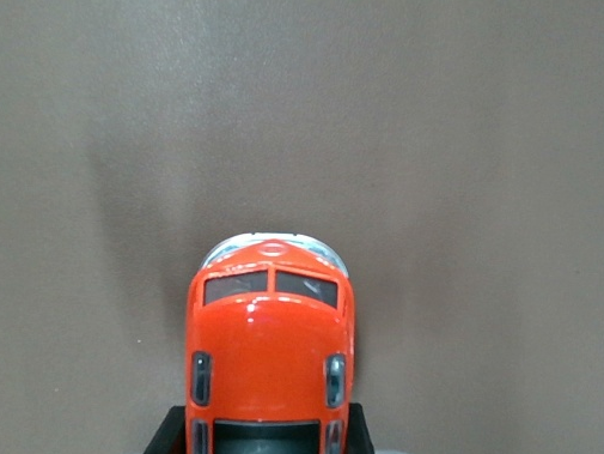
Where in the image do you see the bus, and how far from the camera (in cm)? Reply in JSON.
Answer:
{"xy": [269, 369], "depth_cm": 11.7}

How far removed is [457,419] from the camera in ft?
0.580

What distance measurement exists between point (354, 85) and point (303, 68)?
0.063ft

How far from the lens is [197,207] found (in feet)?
0.550

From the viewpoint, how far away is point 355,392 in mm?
174

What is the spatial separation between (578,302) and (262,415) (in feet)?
0.432

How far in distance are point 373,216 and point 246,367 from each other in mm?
78

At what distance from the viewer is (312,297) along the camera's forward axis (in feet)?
0.396

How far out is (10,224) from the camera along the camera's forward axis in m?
0.165

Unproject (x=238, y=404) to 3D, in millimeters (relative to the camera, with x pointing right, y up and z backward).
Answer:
(-16, -46, -117)

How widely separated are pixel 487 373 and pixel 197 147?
0.452 ft

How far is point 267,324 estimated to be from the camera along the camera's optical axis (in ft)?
0.384

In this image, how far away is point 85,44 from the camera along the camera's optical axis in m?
0.163

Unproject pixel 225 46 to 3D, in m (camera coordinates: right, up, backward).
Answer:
(-0.027, 0.063, -0.165)

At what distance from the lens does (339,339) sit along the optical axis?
12.2 centimetres
